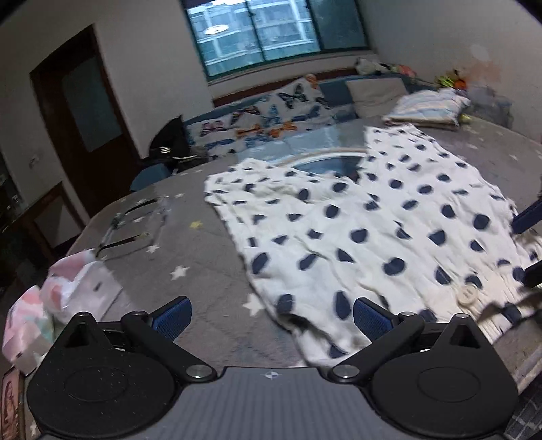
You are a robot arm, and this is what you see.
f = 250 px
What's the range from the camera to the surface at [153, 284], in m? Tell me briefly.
The distance from the camera to the surface at [153, 284] is 0.27 m.

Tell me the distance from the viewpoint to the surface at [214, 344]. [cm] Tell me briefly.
The camera sees the surface at [214, 344] at a depth of 19 cm.

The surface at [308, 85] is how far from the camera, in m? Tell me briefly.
The distance from the camera to the surface at [308, 85] is 1.72 m.

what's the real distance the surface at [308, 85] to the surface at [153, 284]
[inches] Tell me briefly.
Taking depth into account, the surface at [308, 85] and the surface at [153, 284] are 78 in apart.

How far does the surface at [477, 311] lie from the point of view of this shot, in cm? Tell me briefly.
Along the camera's viewing axis, the surface at [477, 311] is 13 cm out.

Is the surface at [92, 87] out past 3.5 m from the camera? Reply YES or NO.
NO.

